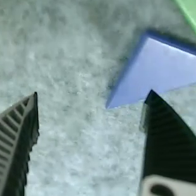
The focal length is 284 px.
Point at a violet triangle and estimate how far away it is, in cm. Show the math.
Location: (169, 69)
Edge pixels: (153, 29), (172, 88)
Apparent span = sqrt((172 - 153)^2 + (88 - 29)^2) = 62 px
Actual span ≈ 3.7 cm
Distance = focal length * actual span / apparent span = 284 * 3.7 / 62 = 16.9 cm
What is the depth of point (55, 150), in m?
0.197
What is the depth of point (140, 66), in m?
0.162
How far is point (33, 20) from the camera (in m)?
0.161
